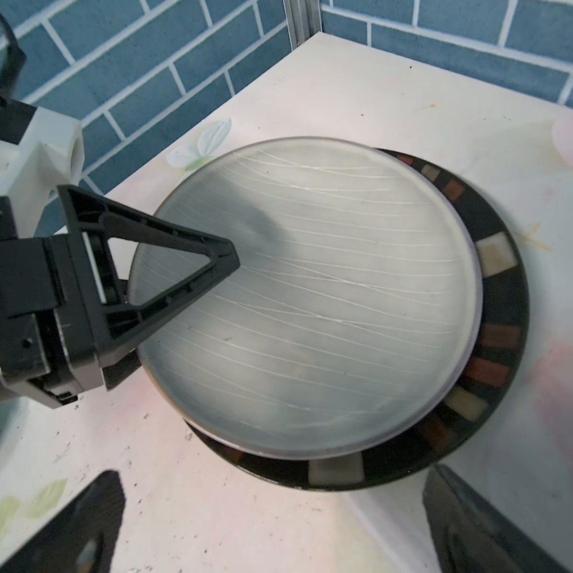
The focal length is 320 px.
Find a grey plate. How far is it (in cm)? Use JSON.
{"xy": [319, 351], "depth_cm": 19.2}
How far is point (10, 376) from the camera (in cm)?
10.9
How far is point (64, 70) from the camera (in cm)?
32.3
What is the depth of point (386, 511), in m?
0.164
